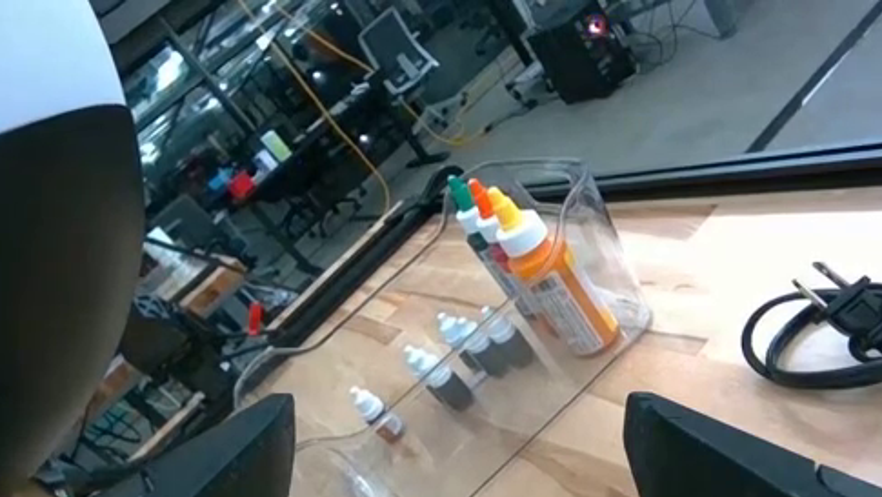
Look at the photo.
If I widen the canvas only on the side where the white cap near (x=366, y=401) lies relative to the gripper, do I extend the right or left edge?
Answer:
left
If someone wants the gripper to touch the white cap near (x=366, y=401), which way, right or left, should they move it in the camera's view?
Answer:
left
